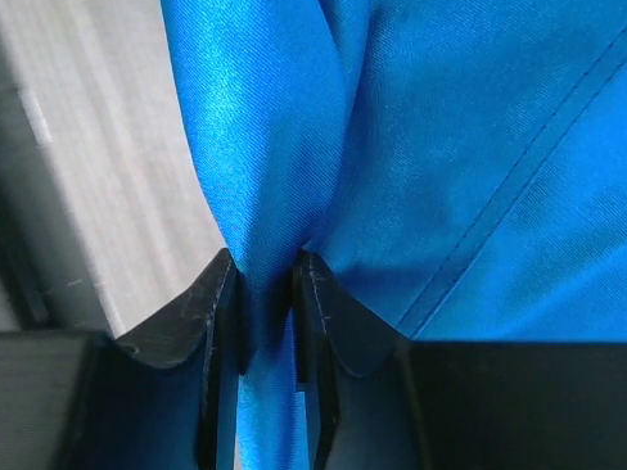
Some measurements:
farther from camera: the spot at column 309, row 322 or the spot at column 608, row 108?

The spot at column 608, row 108 sits farther back.

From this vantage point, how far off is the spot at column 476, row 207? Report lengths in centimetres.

Looks like 14.0 cm.

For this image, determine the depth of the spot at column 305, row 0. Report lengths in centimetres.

I'd estimate 10.8 cm.

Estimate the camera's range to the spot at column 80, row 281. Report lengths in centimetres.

19.5 cm, roughly.

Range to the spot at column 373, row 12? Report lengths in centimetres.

Roughly 12.5 cm.

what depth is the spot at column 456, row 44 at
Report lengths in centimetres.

The depth is 12.7 cm.

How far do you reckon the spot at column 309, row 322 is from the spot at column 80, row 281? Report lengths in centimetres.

Roughly 13.7 cm.

